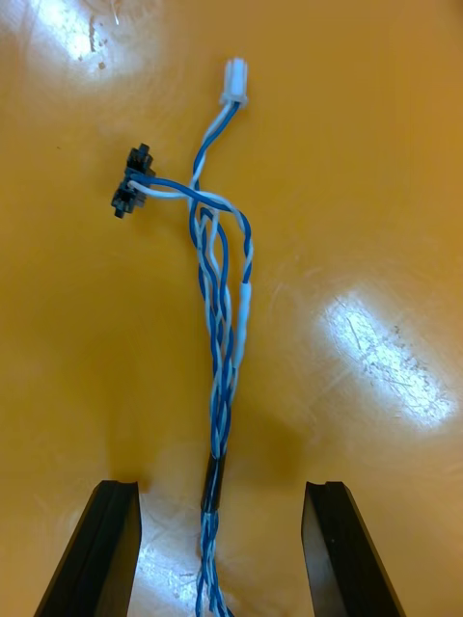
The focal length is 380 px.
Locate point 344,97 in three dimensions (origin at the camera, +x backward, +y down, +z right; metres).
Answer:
(-0.089, -0.050, 0.029)

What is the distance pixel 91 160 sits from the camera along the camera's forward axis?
0.285 feet

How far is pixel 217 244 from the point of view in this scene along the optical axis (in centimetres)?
9.2

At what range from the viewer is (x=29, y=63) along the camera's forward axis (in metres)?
0.082

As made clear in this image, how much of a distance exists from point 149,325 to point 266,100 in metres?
0.061

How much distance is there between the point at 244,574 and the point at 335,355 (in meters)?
0.078

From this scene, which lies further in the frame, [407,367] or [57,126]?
[407,367]

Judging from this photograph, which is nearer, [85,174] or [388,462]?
[85,174]

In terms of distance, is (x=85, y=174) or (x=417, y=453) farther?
(x=417, y=453)

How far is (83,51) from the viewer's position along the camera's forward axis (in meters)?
0.082

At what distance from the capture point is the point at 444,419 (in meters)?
0.111

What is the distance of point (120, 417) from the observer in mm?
103

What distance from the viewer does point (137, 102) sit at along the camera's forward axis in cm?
8.5

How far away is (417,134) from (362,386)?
0.218 ft

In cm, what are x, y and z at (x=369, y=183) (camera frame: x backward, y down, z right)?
(-9.4, -3.1, 3.6)

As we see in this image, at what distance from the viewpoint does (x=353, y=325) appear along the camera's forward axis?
0.335 ft

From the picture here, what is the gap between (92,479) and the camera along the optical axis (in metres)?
0.106

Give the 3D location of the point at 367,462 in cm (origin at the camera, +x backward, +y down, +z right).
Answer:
(-11.3, 4.6, 4.3)

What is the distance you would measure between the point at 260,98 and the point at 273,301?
4.8 centimetres

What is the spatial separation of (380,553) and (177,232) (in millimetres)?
120

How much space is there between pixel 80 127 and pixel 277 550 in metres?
0.132
